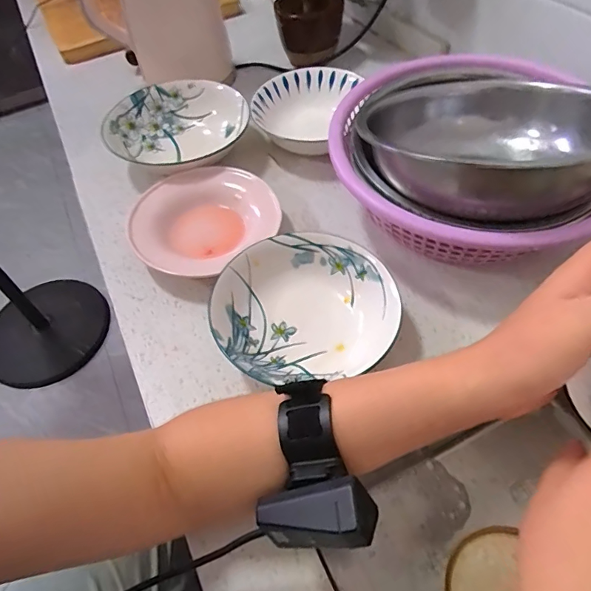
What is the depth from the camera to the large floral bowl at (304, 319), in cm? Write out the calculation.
Opposite edges: (207, 309), (402, 309)
True size across the view ≈ 19.1 cm
Size in pixels = 402 - 207 = 195 px
Focal length ≈ 440 px
Distance = focal length × true size / size in pixels = 440 × 19.1 / 195 = 43.1 cm
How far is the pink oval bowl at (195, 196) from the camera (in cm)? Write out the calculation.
Opposite edges: (128, 221), (281, 221)
True size across the view ≈ 18.0 cm
Size in pixels = 281 - 128 = 153 px
Distance = focal length × true size / size in pixels = 440 × 18.0 / 153 = 51.8 cm
